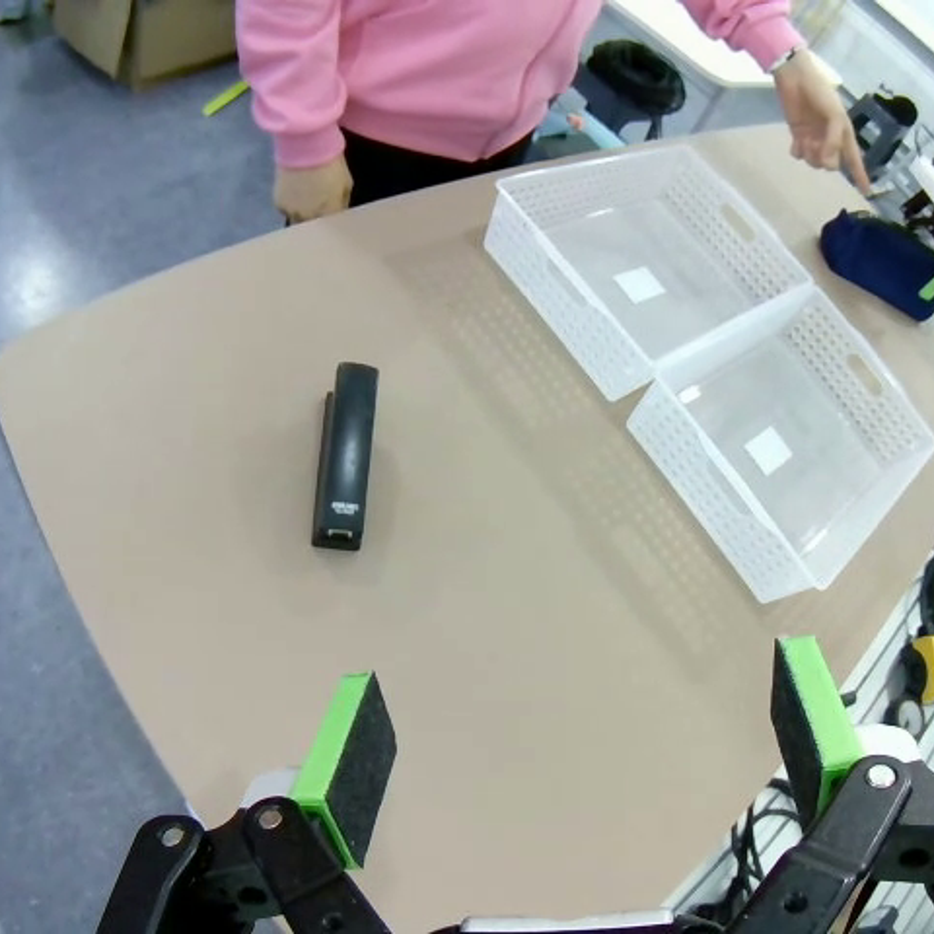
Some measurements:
width (the stapler) (centimetres): 3.4
est. length of the stapler (centimetres): 12.0
the stapler depth value (centimetres): 43.5
